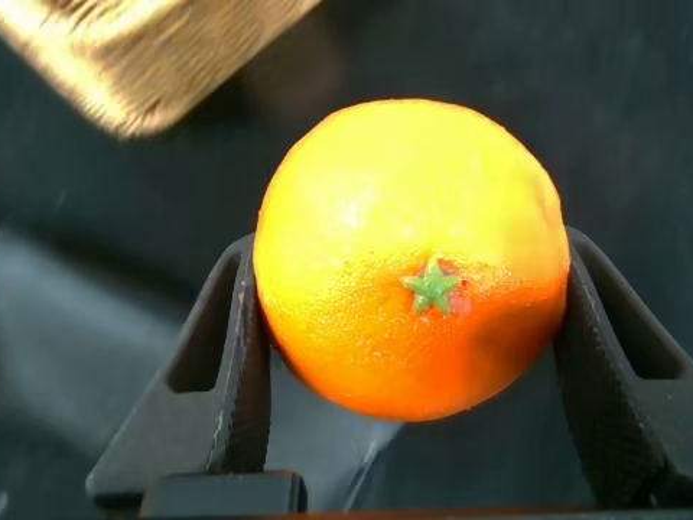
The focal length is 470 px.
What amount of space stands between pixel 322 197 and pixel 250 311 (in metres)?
0.028

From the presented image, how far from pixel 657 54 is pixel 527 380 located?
8.65 inches

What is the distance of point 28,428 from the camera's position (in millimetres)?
196

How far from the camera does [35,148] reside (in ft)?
0.725

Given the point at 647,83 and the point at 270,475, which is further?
the point at 647,83

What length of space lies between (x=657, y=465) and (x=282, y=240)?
7.0cm

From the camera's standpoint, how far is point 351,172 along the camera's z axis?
0.086 meters

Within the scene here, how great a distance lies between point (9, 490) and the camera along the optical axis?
0.190 m

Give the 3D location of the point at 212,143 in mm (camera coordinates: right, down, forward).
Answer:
(-66, -58, 235)

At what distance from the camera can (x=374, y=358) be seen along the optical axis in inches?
3.40

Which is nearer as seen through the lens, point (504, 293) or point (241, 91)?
point (504, 293)

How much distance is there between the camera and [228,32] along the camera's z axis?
8.82 inches

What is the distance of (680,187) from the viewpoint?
261 mm

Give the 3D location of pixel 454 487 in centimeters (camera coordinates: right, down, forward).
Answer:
(4.9, 10.4, 21.0)

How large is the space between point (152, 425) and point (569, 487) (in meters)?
0.214

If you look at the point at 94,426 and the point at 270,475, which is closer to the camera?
the point at 270,475

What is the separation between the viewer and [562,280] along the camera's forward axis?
0.094 m

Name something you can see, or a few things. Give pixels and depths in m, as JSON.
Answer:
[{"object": "orange", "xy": [409, 260], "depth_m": 0.080}]
